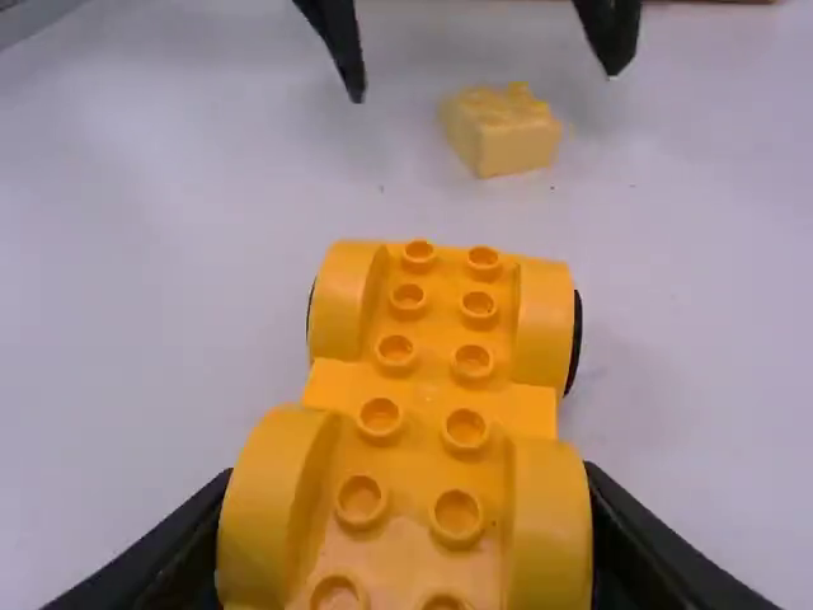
Camera distance of the block at <502, 135>? Round it. -> 0.18 meters
Quick one: is the block at <502, 135> under 0.1 meters wide? -> Yes
